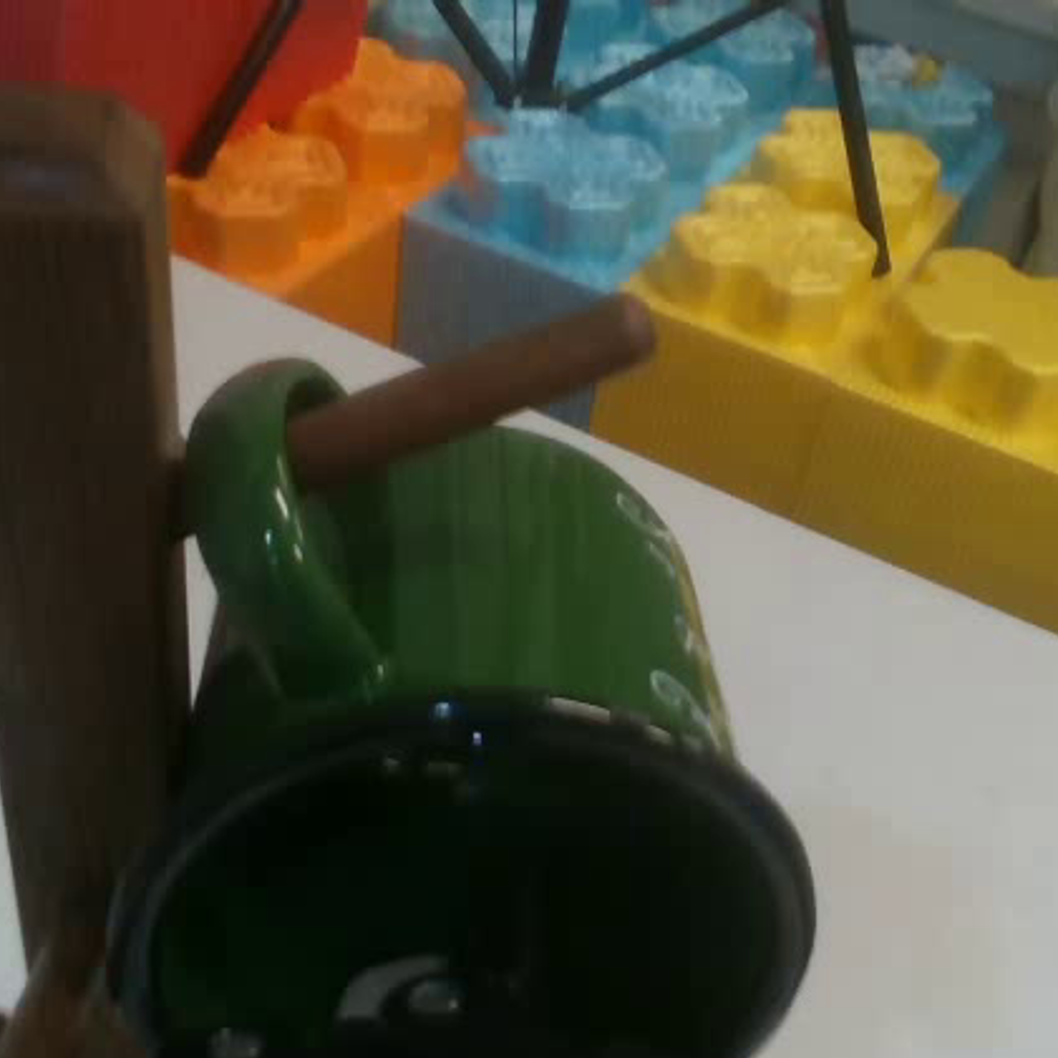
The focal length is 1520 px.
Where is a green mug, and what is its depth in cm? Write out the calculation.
Location: (457, 610)
Endpoints: (199, 695), (750, 776)
Size in pixels = sqrt((750 - 199)^2 + (776 - 695)^2) = 557 px
Actual size ≈ 7.2 cm
Distance from the camera = focal length * actual size / size in pixels = 1520 * 7.2 / 557 = 19.6 cm
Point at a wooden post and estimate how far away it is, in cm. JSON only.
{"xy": [44, 182], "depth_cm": 14.9}
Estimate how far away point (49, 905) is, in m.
0.213
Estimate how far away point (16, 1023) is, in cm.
19.1
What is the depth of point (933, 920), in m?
0.502
